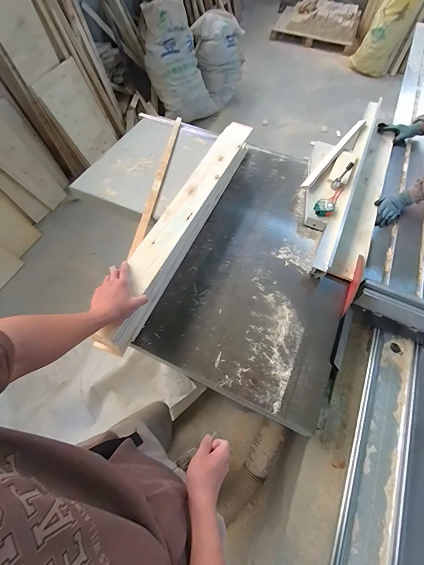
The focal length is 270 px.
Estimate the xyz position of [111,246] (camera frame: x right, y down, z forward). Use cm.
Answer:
(-54.6, -19.4, 144.1)

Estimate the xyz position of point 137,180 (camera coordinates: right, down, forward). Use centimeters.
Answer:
(-25.8, -35.3, 92.5)

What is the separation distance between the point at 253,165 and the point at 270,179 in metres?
0.094

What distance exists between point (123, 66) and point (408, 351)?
1.710 metres

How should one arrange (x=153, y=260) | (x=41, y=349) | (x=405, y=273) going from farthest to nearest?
(x=405, y=273)
(x=153, y=260)
(x=41, y=349)

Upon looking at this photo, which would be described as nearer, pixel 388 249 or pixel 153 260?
pixel 153 260

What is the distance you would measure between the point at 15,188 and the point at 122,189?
51.9cm

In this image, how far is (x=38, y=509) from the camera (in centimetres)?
21.8

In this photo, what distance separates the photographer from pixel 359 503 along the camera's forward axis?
2.146ft

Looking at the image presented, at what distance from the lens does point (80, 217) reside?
4.490ft

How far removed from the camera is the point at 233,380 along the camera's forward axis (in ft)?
2.270

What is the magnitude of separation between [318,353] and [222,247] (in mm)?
429

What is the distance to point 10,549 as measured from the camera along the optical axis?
0.611ft

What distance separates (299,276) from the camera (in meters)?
0.853

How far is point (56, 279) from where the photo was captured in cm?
125.5

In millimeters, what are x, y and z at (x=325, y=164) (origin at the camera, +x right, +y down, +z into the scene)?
(415, -432, 973)

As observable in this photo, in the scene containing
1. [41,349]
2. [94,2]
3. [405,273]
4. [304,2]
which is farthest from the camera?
[304,2]

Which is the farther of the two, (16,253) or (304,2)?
(304,2)

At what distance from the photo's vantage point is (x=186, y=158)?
3.263 feet

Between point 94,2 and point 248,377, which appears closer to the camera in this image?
point 248,377

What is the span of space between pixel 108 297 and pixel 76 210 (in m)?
0.995

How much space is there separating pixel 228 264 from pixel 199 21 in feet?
4.895

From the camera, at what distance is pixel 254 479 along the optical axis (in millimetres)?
969
